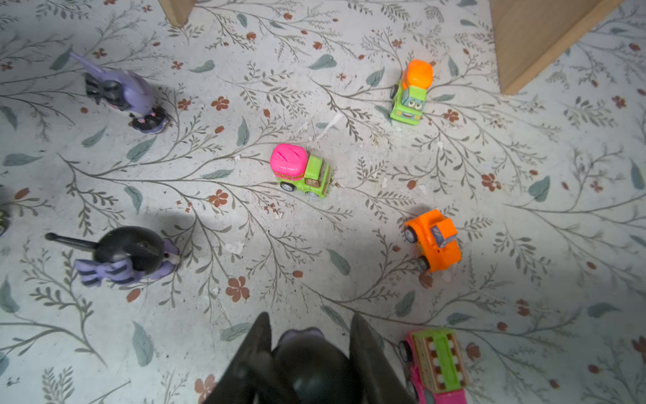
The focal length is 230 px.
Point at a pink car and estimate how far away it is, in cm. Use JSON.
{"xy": [429, 349], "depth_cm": 14.4}
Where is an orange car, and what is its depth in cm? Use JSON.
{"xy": [431, 230], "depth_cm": 17.5}
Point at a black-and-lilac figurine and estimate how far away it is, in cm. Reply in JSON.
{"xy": [119, 87], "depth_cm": 16.8}
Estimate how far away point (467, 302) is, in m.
0.185
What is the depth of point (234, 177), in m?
0.208
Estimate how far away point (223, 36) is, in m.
0.260
